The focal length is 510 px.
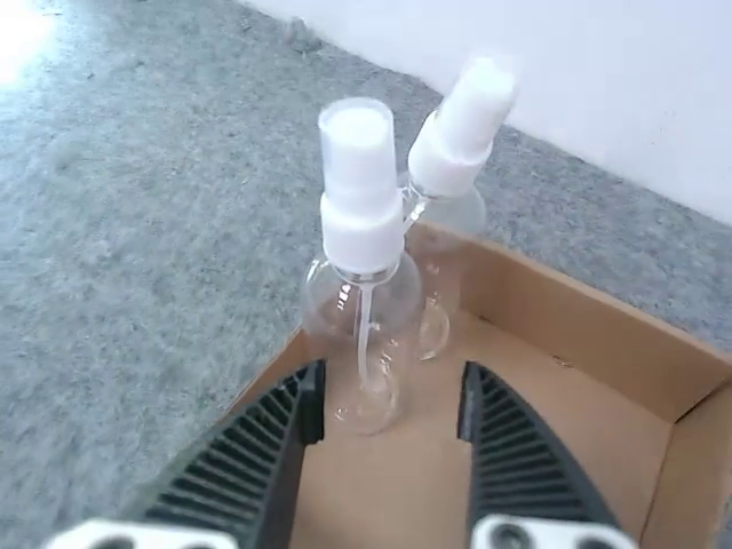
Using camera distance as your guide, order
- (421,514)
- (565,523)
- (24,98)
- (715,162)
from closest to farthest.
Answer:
(565,523)
(421,514)
(715,162)
(24,98)

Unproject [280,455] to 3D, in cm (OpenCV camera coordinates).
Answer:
(-1.8, 3.4, 9.6)

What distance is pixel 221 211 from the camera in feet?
1.01

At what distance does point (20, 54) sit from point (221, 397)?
34.0 centimetres

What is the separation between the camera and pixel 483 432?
10.1cm

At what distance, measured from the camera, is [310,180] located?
329 millimetres

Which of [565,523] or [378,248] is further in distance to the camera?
[378,248]

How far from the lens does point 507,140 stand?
36.2 centimetres

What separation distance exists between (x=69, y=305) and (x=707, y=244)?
36.2 cm

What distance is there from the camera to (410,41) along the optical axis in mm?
375

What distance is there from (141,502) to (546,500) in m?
0.06

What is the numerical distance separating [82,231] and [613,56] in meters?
0.32

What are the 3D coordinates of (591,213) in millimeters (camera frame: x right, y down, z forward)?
(135, -39, 324)

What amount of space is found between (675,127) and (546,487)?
11.27 inches

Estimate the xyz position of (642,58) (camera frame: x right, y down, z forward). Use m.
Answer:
(0.147, -0.120, 0.286)

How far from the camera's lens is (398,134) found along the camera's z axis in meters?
0.36

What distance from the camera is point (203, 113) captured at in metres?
0.36

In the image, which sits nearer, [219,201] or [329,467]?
[329,467]

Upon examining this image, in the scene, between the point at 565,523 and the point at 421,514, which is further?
the point at 421,514

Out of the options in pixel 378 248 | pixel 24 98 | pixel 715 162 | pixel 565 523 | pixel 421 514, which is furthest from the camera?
pixel 24 98

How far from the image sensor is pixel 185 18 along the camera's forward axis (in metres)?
0.43

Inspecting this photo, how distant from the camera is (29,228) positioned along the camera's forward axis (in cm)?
29.4

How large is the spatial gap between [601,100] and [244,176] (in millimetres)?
226
